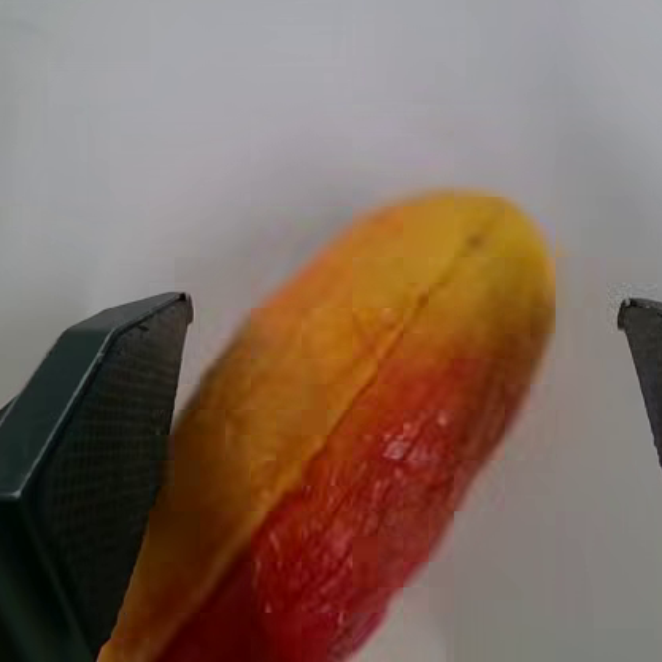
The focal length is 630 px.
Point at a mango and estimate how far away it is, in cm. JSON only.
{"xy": [332, 442], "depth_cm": 8.0}
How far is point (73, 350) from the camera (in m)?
0.069
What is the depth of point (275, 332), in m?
0.090
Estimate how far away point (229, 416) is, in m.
0.084
